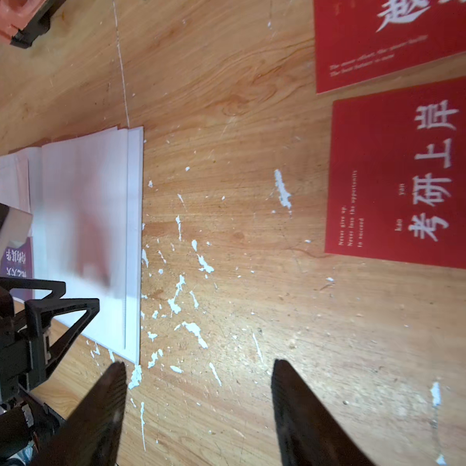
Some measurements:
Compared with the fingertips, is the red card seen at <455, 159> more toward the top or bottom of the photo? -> The red card seen at <455, 159> is nearer the top of the photo than the fingertips.
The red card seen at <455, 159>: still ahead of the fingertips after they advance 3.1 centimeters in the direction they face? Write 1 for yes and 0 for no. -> 1
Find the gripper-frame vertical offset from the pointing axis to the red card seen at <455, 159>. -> It's 5.7 centimeters up in the gripper's frame.
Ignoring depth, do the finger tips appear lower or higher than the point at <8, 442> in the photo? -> The finger tips are higher in the photo.
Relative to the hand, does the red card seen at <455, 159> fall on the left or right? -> Going by the photo, right.
